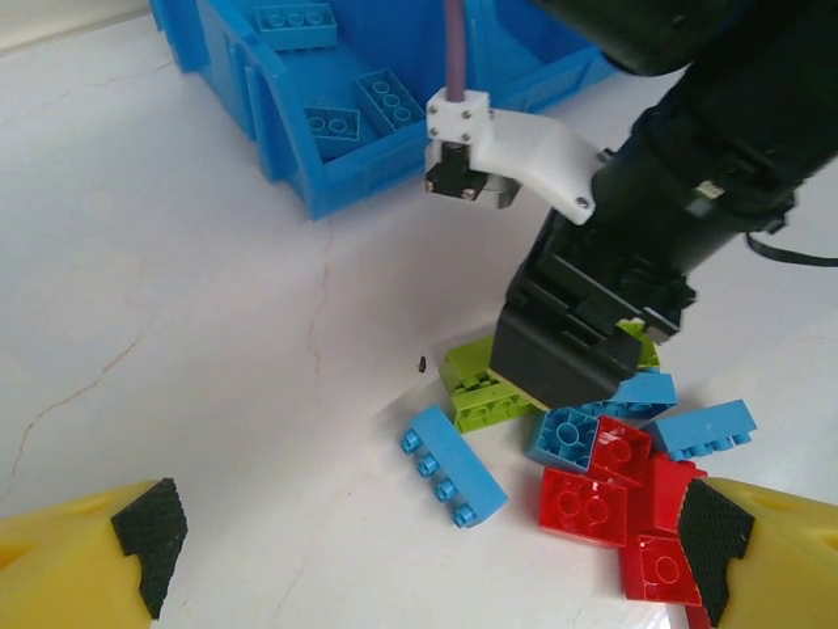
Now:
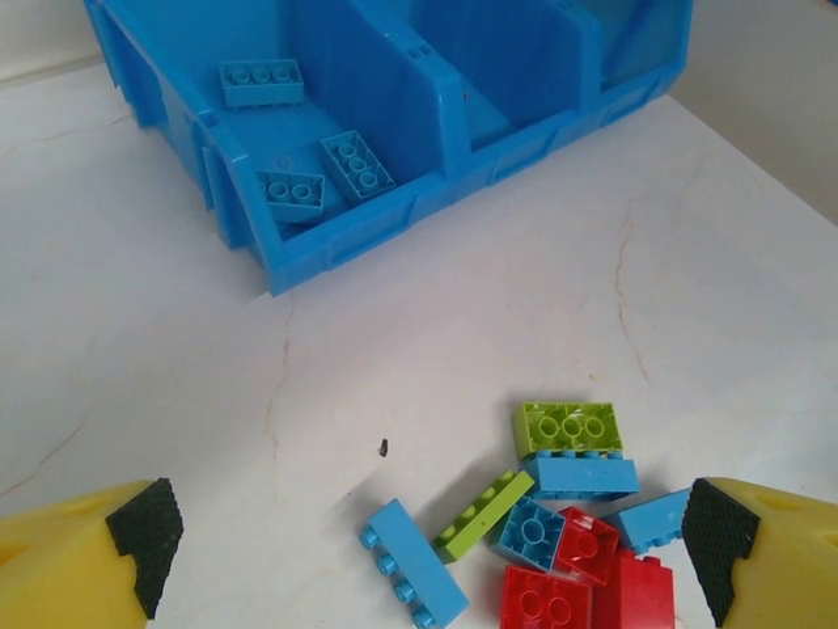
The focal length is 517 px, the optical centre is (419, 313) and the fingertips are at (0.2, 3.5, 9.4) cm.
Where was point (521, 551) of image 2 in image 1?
[558, 453]
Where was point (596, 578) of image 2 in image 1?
[632, 480]
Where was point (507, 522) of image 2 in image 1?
[541, 427]
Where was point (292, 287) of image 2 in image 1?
[331, 213]
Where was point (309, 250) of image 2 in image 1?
[348, 173]
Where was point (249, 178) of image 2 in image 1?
[290, 94]
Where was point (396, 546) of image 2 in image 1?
[436, 446]
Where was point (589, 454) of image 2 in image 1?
[625, 367]
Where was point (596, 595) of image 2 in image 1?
[631, 497]
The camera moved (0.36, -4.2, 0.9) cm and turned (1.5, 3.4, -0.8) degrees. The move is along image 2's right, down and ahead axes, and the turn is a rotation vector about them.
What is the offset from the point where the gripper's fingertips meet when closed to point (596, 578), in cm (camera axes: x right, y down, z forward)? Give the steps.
Match in image 1: (632, 480)
Lens distortion: small
Without the rotation = (632, 480) rotated by (-1.5, -3.4, 0.8) degrees = (596, 494)
Shift in y = 494 - 578 = -84 px
Pixels from centre = 494 - 313 = 181 px
Depth = (focal length * move down - pixels from centre * move ahead) / shift = (517 * (-4.2) - 181 * 0.9) / (-84) = (-2171.4 - 162.9) / (-84) = -2334.3 / (-84) = 27.8 cm
Right of the camera: about 9.6 cm
Down from the camera: about 14.5 cm
From the fingertips = (right, down, depth) - fingertips = (9.6, 14.5, 27.8) - (0.2, 3.5, 9.4) = (9.4, 11.0, 18.4) cm
Between the fingers? no
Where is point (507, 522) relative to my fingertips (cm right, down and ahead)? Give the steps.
Match in image 1: (541, 427)
Lens distortion: small
Without the rotation = (541, 427) rotated by (-1.5, -3.4, 0.8) degrees = (508, 441)
Shift in y = 441 - 522 = -81 px
Pixels from centre = 441 - 313 = 128 px
Depth = (focal length * move down - pixels from centre * move ahead) / shift = (517 * (-4.2) - 128 * 0.9) / (-81) = (-2171.4 - 115.2) / (-81) = -2286.6 / (-81) = 28.2 cm
Right of the camera = (x - centre x) * depth / focal length = (507 - 419) * 28.2 / 517 = 4.8 cm
Down from the camera = (y - centre y) * depth / focal length = (522 - 313) * 28.2 / 517 = 11.4 cm
From the fingertips = (right, down, depth) - fingertips = (4.8, 11.4, 28.2) - (0.2, 3.5, 9.4) = (4.6, 7.9, 18.8) cm
Between the fingers? no
